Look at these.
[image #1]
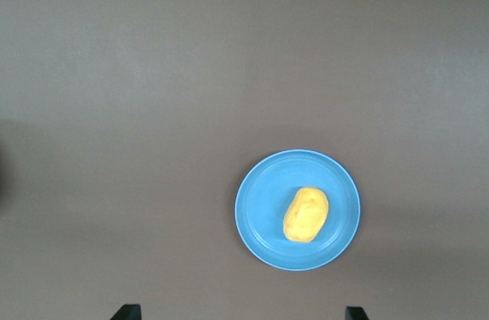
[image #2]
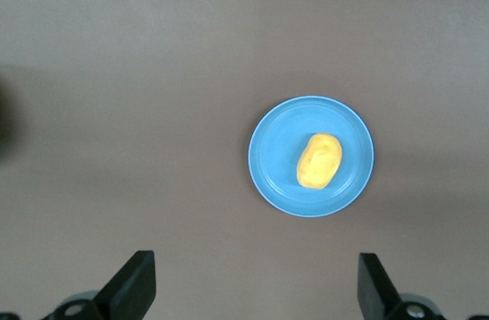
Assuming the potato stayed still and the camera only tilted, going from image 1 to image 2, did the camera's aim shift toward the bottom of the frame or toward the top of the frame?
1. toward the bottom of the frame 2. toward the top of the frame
1
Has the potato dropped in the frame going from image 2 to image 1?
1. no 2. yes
2
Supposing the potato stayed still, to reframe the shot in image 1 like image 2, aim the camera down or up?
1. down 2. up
1
